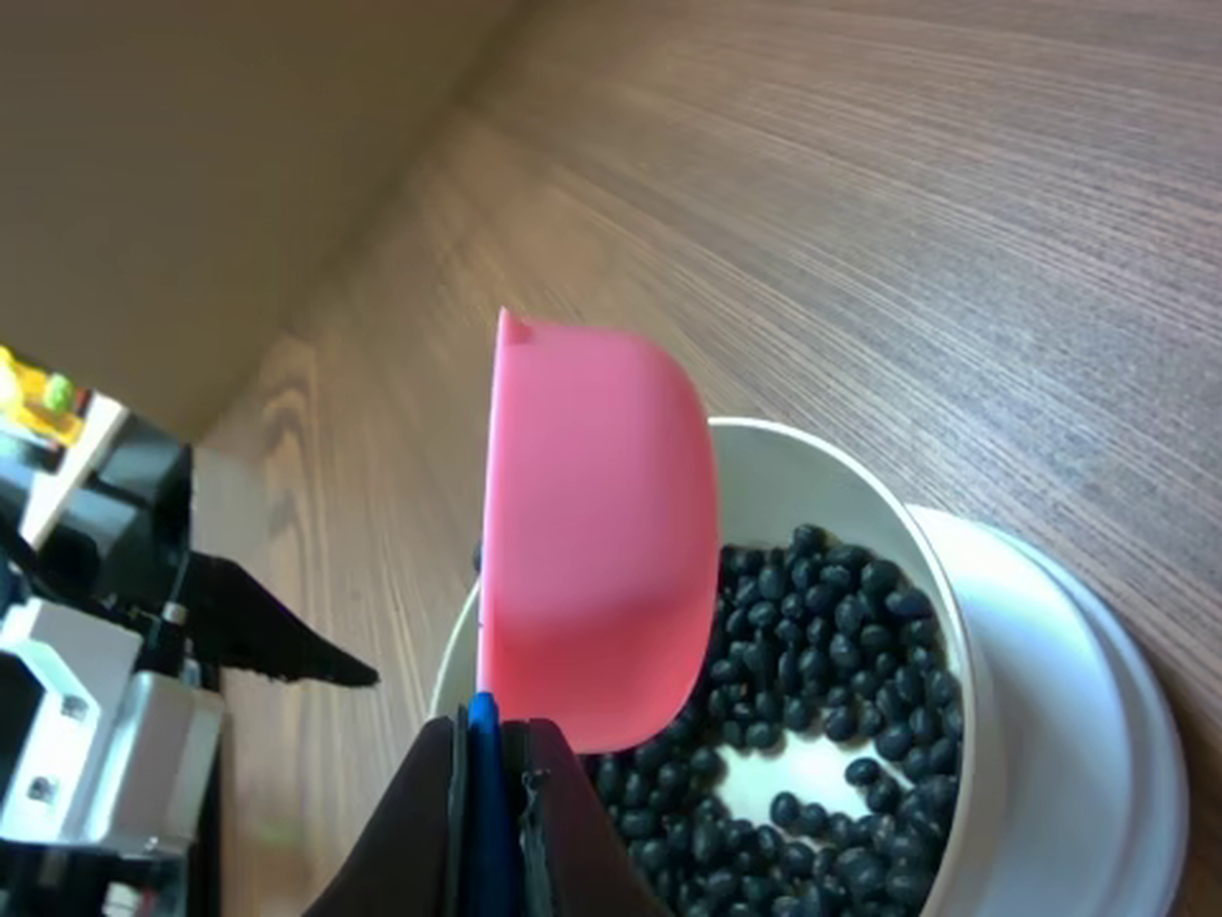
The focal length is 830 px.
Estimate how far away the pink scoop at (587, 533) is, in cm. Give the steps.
Actual size ~ 3.4 cm
Endpoints: (484, 529), (715, 540)
Apparent size = sqrt((715 - 484)**2 + (540 - 529)**2) = 231 px
Depth = focal length * actual size / apparent size = 830 * 3.4 / 231 = 12.2 cm
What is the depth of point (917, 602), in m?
0.22
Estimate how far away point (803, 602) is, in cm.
24.2
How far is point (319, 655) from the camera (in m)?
0.31
